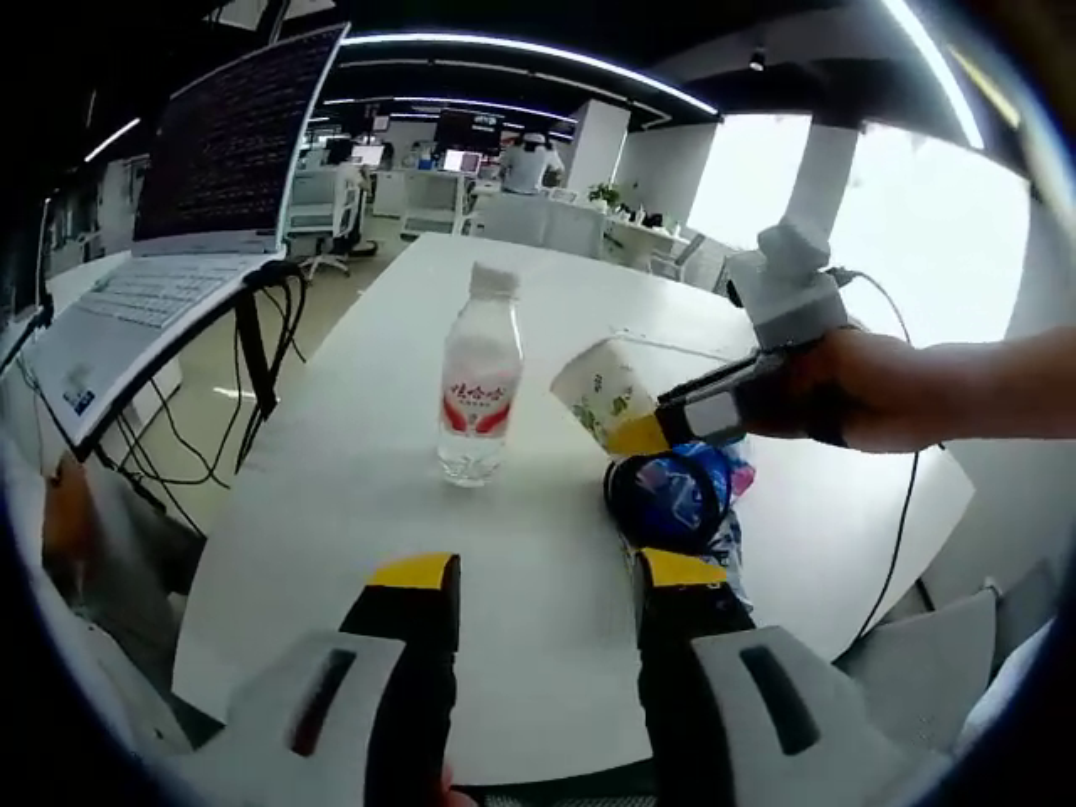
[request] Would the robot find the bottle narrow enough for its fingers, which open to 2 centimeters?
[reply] Nope.
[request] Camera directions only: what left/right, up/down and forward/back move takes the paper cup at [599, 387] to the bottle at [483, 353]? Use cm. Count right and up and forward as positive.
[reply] [-8, +2, -4]
